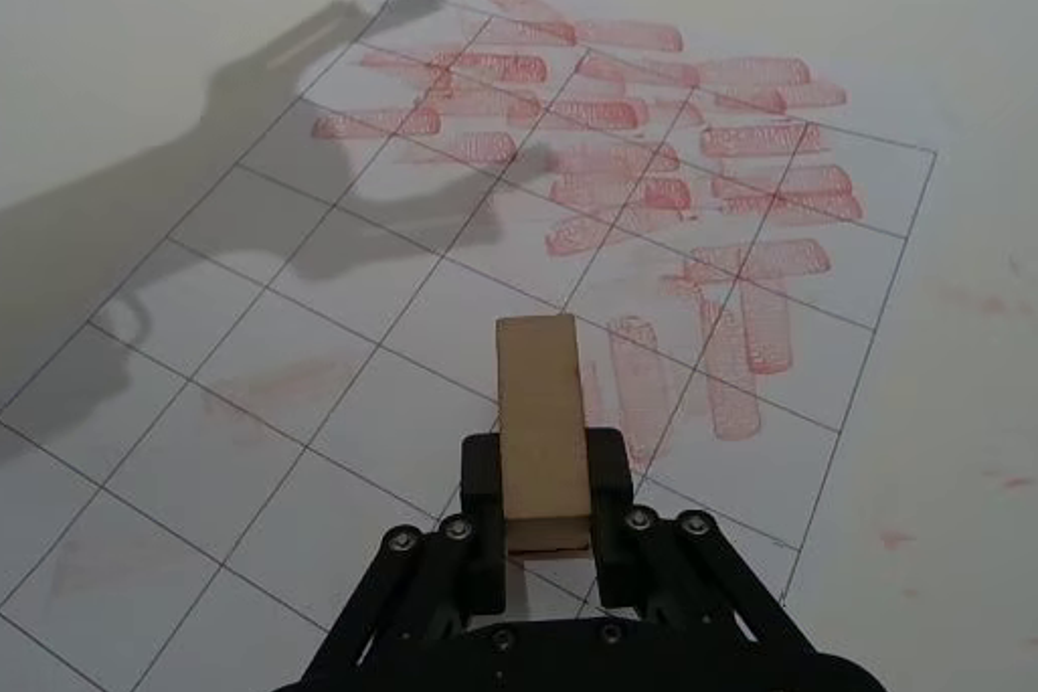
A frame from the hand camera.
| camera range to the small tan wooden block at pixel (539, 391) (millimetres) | 167 |
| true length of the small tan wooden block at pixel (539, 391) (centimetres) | 5 |
